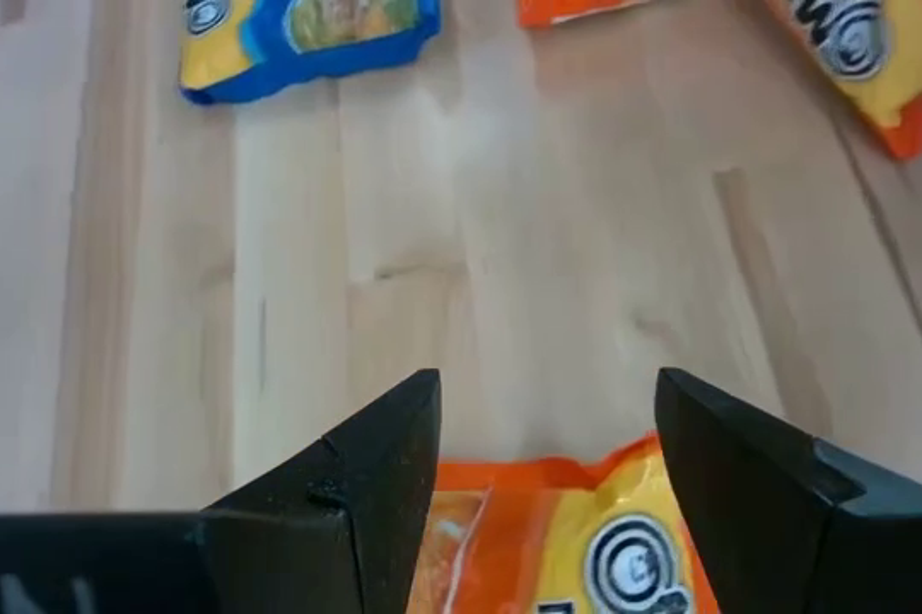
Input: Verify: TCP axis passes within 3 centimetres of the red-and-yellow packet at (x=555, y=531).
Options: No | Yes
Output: No
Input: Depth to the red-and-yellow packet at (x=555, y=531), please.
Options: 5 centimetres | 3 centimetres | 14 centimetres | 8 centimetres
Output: 14 centimetres
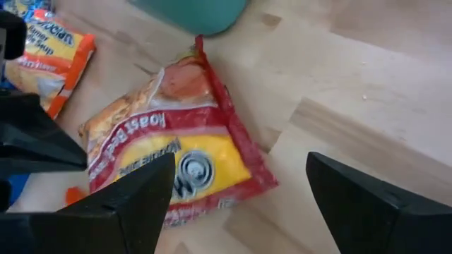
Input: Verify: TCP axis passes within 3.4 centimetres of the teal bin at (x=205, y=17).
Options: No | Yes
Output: No
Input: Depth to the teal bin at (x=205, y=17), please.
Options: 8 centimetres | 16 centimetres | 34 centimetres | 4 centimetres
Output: 16 centimetres
